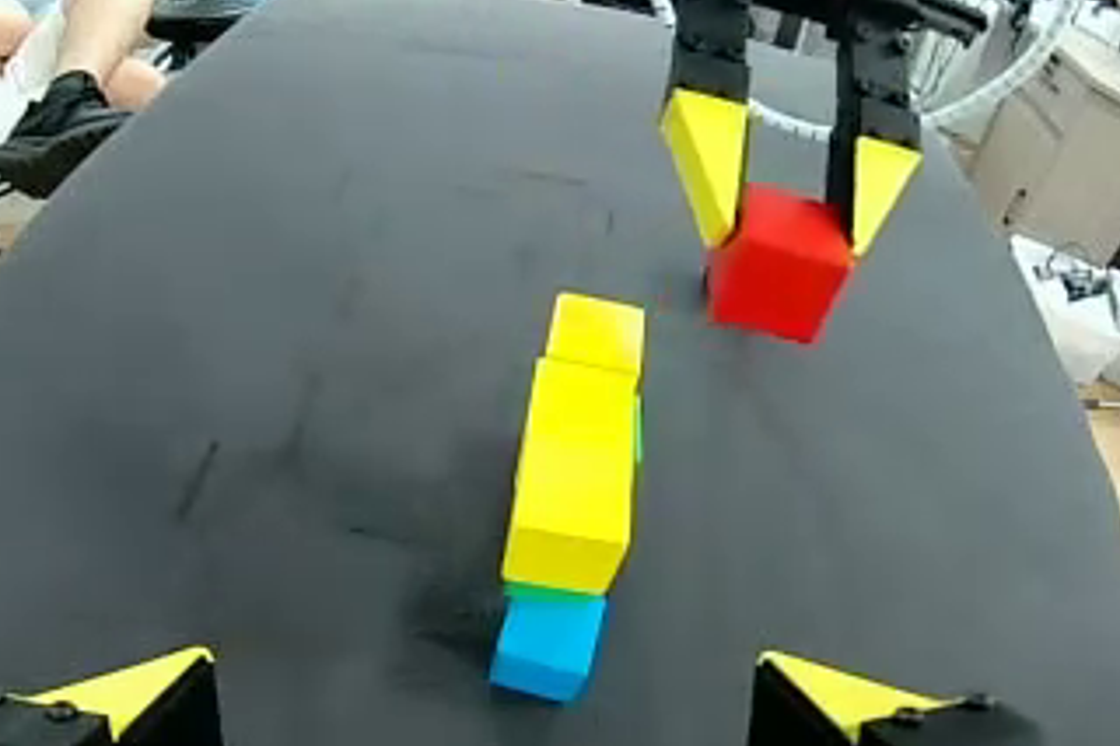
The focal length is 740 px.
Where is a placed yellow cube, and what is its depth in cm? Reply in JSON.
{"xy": [593, 327], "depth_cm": 24.1}
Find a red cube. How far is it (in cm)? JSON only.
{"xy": [778, 271], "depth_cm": 18.1}
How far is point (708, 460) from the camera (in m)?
0.320
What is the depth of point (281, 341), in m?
0.342
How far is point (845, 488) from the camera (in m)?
0.316
